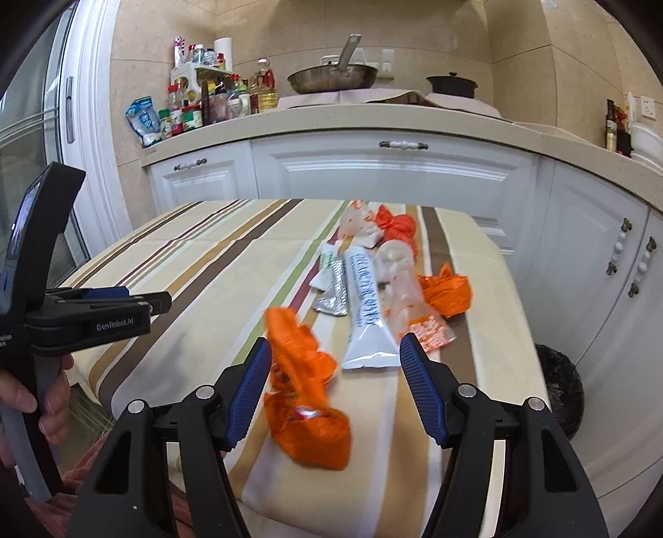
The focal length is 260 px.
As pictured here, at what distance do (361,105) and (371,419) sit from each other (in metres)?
0.601

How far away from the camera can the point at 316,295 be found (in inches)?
10.19

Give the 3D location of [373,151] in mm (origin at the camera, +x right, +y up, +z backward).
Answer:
(95, 311, -569)

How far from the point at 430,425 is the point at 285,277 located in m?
0.242

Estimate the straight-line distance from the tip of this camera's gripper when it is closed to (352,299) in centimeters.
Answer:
9.9

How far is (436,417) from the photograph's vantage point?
6.8 centimetres

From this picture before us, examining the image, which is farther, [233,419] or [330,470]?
[330,470]

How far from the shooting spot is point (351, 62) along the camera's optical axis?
0.789 meters

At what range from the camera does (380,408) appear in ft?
0.496

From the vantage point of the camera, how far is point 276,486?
10.7 centimetres

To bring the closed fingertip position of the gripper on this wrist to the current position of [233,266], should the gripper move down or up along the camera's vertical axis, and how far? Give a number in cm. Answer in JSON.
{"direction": "up", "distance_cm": 5.2}

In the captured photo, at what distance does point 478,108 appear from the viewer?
1.857ft

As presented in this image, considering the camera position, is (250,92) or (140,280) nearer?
(140,280)

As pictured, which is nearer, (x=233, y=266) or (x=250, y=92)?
(x=233, y=266)

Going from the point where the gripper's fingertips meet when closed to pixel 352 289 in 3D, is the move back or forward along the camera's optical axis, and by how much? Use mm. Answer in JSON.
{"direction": "forward", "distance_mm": 95}

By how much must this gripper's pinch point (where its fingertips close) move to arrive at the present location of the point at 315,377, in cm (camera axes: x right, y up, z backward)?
(-1.1, -1.4, 0.7)

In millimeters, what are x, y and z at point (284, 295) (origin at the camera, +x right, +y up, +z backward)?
(-53, -18, -262)

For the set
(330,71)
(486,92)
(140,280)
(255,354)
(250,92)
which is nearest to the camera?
(255,354)

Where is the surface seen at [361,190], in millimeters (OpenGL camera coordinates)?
(68, 226, -628)

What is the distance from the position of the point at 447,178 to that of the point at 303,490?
26.72 inches

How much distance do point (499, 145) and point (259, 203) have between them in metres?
0.632

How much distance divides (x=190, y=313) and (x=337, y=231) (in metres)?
0.244

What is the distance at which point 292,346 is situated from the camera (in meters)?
0.123

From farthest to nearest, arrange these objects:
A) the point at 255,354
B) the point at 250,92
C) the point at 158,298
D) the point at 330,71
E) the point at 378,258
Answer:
the point at 250,92 > the point at 330,71 > the point at 378,258 > the point at 158,298 > the point at 255,354

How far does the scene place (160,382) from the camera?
0.165m

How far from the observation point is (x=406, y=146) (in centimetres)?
52.8

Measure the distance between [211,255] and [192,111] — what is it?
1.913ft
